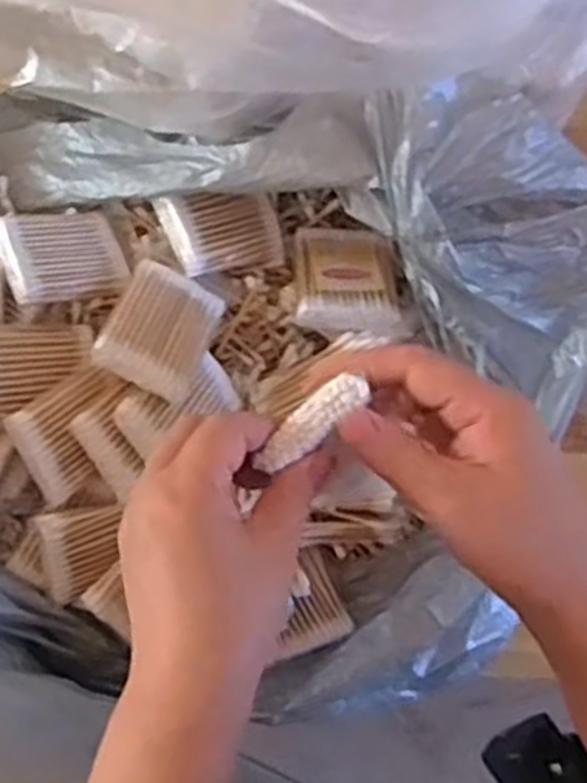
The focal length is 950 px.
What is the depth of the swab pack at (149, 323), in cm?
54.2
